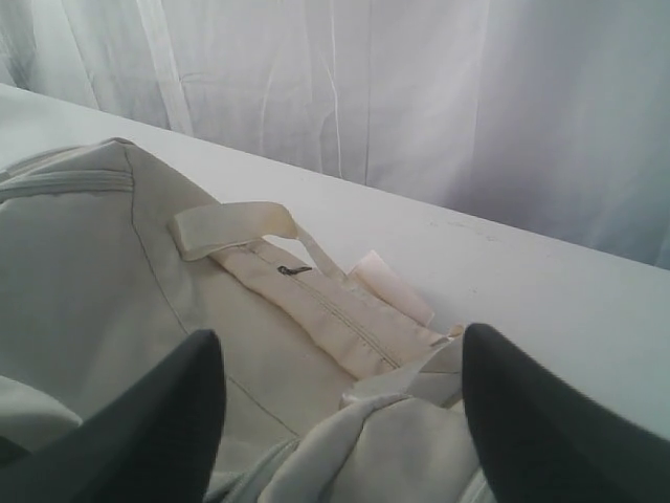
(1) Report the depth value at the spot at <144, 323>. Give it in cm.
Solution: Roughly 41.7 centimeters.
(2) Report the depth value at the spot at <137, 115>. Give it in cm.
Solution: Roughly 105.1 centimeters.
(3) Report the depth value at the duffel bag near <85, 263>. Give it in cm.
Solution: Roughly 39.4 centimeters.
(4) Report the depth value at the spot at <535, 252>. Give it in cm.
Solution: Roughly 65.6 centimeters.
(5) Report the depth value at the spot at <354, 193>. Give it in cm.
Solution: Roughly 72.3 centimeters.
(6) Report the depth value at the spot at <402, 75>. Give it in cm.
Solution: Roughly 71.0 centimeters.
